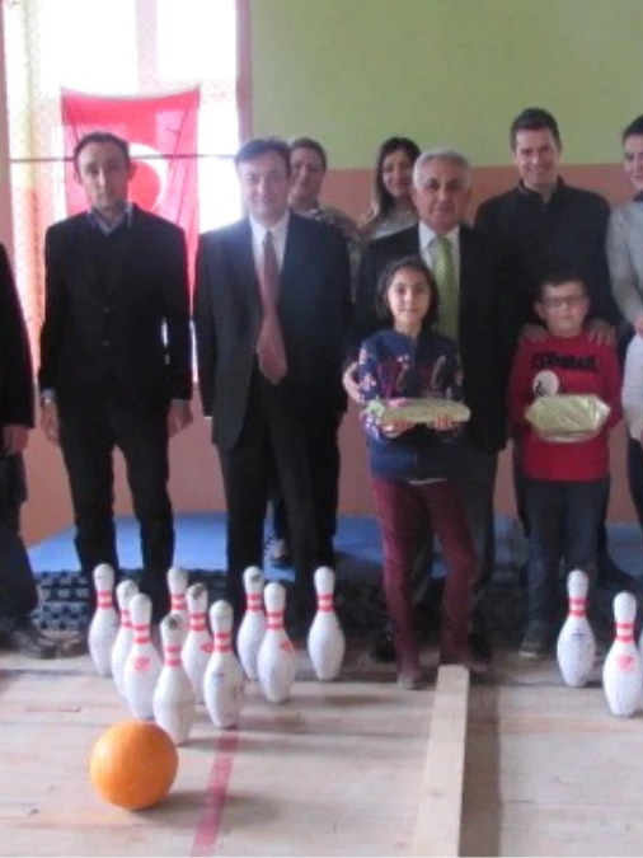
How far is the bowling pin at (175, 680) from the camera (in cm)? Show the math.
Edges: (170, 616), (170, 739)
True size ~ 23.2 cm
Apparent size = 739 - 616 = 123 px
Focal length ~ 1120 px
Distance = focal length * true size / apparent size = 1120 * 23.2 / 123 = 211.3 cm
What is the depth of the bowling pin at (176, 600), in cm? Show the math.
Edges: (180, 566), (179, 627)
True size ~ 13.0 cm
Apparent size = sqrt((180 - 179)**2 + (627 - 566)**2) = 61 px
Distance = focal length * true size / apparent size = 1120 * 13.0 / 61 = 238.7 cm
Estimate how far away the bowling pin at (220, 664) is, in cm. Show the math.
Edges: (229, 603), (216, 728)
True size ~ 24.5 cm
Apparent size = sqrt((229 - 216)**2 + (728 - 603)**2) = 126 px
Distance = focal length * true size / apparent size = 1120 * 24.5 / 126 = 217.8 cm
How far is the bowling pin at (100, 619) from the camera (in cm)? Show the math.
Edges: (108, 564), (98, 673)
True size ~ 24.0 cm
Apparent size = sqrt((108 - 98)**2 + (673 - 564)**2) = 109 px
Distance = focal length * true size / apparent size = 1120 * 24.0 / 109 = 246.6 cm
